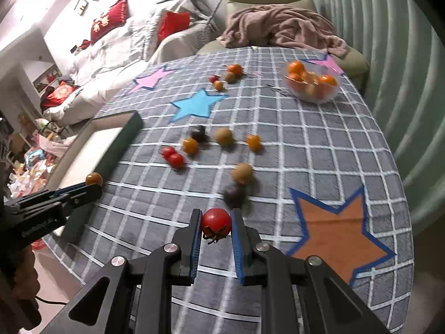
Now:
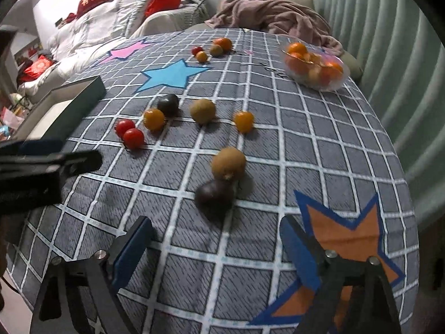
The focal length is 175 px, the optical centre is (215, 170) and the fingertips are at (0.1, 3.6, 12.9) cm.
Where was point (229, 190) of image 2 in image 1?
[244, 190]
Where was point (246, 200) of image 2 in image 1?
[255, 196]
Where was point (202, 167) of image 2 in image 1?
[226, 177]
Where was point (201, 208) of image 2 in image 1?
[228, 203]
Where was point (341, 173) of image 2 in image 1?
[329, 172]
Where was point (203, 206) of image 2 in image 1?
[228, 202]
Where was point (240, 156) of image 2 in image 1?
[249, 169]
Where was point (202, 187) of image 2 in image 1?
[227, 190]
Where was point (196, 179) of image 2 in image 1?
[223, 185]
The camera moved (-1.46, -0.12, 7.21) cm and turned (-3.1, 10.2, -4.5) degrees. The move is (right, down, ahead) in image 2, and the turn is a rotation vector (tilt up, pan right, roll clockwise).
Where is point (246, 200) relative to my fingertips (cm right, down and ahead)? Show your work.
In image 1: (255, 196)
Lens distortion: small
Without the rotation = (255, 196) rotated by (3.1, -10.2, 4.5) degrees = (221, 188)
Parallax in x = 221 − 246 = -25 px
Pixels from centre = 221 − 215 = 6 px
Depth = (focal length × move right − pixels from centre × move ahead) ÷ parallax = (175 × (-1.46) − 6 × 7.21) ÷ (-25) = (-255.5 − 43.26) ÷ (-25) = -298.76 ÷ (-25) = 12.0 cm
Right of the camera = (x − centre x) × depth ÷ focal length = (246 − 215) × 12.0 ÷ 175 = 2.1 cm
Down from the camera = (y − centre y) × depth ÷ focal length = (200 − 170) × 12.0 ÷ 175 = 2.1 cm
From the fingertips = (right, down, depth) − fingertips = (2.1, 2.1, 12.0) − (0.1, 3.6, 12.9) = (2.0, -1.5, -0.9) cm
Is that point where the fingertips would close? maybe
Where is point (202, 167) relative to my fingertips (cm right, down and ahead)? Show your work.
In image 1: (226, 177)
Lens distortion: small
Without the rotation = (226, 177) rotated by (3.1, -10.2, 4.5) degrees = (195, 167)
Parallax in x = 195 − 202 = -7 px, too small to triangulate
Depth ≈ 14.4 cm
Right of the camera = (x − centre x) × depth ÷ focal length = (202 − 215) × 14.4 ÷ 175 = -1.1 cm
Down from the camera = (y − centre y) × depth ÷ focal length = (167 − 170) × 14.4 ÷ 175 = -0.2 cm
From the fingertips = (right, down, depth) − fingertips = (-1.1, -0.2, 14.4) − (0.1, 3.6, 12.9) = (-1.2, -3.8, 1.5) cm
Is that point where the fingertips would close? no
